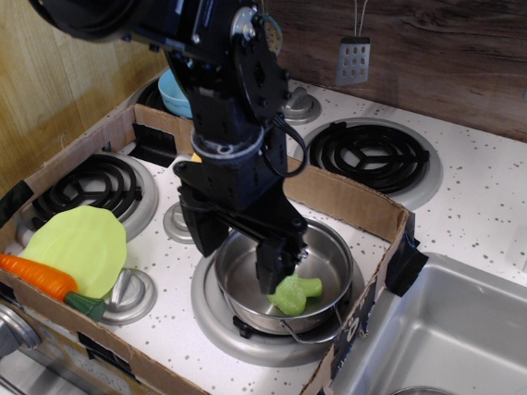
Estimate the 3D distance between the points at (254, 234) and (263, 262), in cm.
1.8
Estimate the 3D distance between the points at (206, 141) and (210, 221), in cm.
8.8
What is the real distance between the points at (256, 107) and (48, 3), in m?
0.114
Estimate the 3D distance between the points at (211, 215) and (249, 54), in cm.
13.4
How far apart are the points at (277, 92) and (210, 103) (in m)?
0.038
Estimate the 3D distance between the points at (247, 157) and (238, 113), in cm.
2.6
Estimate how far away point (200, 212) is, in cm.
36.1
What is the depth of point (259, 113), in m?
0.283
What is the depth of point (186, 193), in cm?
36.4
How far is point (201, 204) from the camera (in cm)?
36.1
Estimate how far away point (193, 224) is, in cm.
37.0
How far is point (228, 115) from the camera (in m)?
0.279
